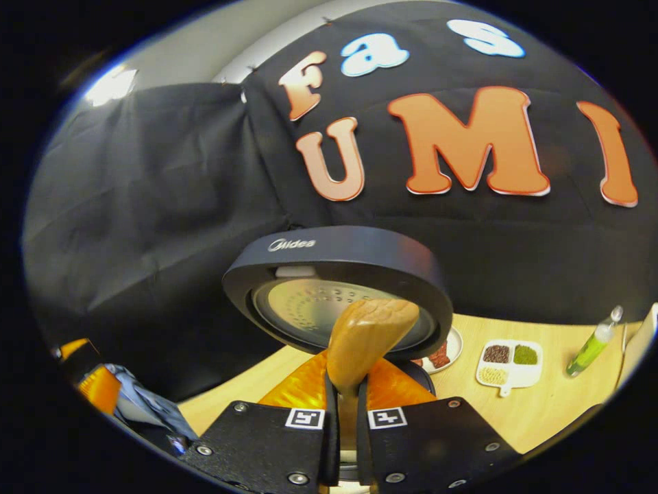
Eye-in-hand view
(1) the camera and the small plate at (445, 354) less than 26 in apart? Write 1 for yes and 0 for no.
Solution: 1
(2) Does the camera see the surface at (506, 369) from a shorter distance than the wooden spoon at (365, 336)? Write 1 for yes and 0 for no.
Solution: 0
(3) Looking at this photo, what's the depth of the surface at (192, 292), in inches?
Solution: Around 30.5 in.
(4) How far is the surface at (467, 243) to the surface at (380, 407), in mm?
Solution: It comes to 540 mm.
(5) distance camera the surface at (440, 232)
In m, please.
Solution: Depth: 0.530 m.
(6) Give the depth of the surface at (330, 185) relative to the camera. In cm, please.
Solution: Looks like 71.4 cm.
